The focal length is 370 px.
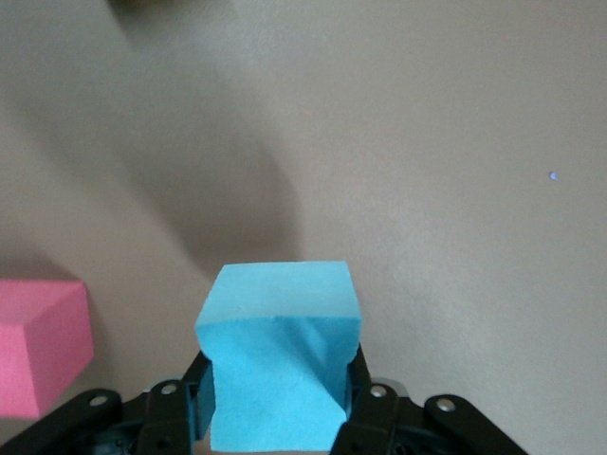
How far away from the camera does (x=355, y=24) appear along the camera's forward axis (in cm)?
21.4

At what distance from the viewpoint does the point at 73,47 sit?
8.32 inches

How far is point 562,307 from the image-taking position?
0.891 feet

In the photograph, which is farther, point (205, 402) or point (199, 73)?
point (199, 73)

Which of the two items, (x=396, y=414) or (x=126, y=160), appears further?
(x=126, y=160)

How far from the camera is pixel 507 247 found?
0.26m

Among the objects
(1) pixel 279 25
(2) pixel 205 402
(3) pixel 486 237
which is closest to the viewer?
(2) pixel 205 402

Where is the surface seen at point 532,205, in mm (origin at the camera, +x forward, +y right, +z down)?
(249, 154, -18)

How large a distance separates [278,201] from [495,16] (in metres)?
0.17

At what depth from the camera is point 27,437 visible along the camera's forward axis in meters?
0.09

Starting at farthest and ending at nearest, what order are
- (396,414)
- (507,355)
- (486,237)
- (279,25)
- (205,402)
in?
(507,355), (486,237), (279,25), (205,402), (396,414)

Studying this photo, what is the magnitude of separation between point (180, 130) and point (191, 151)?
14 millimetres

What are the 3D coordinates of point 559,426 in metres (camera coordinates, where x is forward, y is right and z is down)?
(0.302, 0.209, 0.161)

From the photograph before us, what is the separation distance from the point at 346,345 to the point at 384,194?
0.13 metres

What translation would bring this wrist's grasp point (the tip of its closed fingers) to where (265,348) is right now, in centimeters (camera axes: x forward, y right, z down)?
(-3.0, -0.5, -2.0)

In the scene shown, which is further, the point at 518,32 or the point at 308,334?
the point at 518,32

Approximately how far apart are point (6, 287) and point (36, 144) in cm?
9.6

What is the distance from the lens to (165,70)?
217mm

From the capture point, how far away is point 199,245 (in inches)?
9.71

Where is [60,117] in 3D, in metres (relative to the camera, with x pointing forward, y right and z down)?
(0.221, -0.150, -0.070)

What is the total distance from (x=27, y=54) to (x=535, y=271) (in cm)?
35.5

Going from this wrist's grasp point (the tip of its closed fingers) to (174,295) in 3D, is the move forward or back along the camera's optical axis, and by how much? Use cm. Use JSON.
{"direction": "forward", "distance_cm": 9.2}

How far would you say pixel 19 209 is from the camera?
236mm

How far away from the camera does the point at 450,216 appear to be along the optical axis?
24.9cm

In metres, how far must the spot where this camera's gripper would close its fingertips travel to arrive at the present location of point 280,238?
0.10

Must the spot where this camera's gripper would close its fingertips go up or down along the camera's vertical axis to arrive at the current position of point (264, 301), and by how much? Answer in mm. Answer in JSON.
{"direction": "up", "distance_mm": 35}

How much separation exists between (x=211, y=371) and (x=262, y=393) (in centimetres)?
2.1
